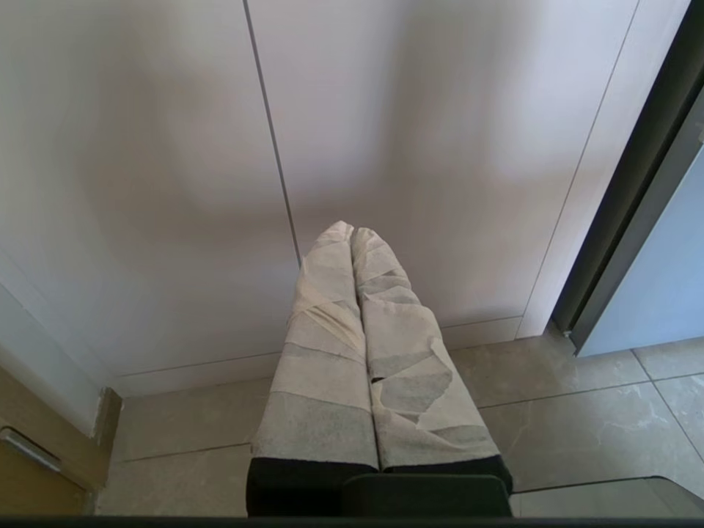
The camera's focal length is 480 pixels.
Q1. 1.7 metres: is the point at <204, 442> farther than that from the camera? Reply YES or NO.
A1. NO

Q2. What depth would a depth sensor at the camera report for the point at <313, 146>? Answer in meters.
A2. 0.656

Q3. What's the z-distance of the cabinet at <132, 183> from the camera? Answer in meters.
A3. 0.638

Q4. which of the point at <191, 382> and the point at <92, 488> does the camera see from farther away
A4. point at <191, 382>

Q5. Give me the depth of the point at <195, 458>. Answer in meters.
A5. 0.984

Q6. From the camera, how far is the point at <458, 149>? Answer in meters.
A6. 0.712

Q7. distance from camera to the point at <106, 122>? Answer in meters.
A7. 0.565

